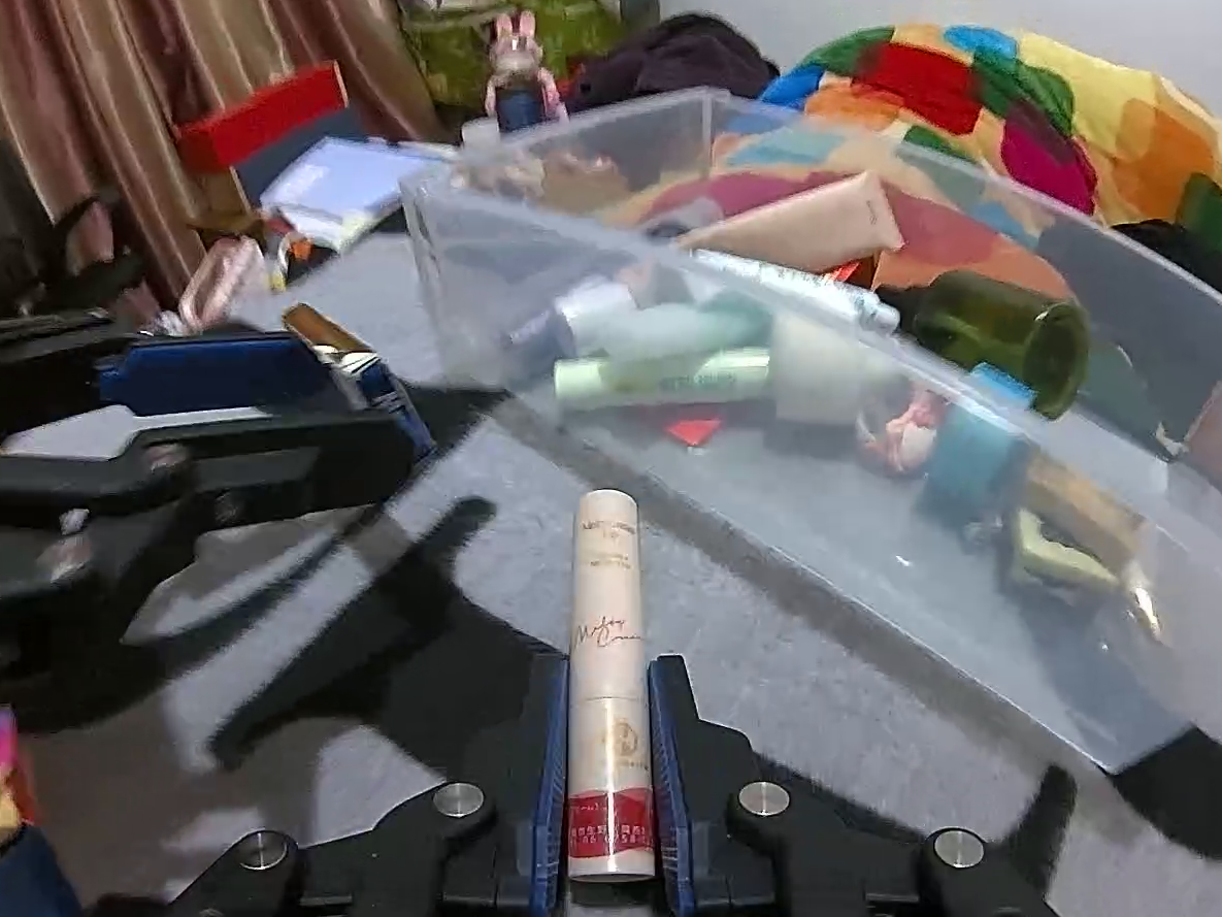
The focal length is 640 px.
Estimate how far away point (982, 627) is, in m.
0.121
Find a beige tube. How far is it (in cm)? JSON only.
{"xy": [608, 760], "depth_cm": 10.1}
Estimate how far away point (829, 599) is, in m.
0.152
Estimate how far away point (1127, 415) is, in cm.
18.5
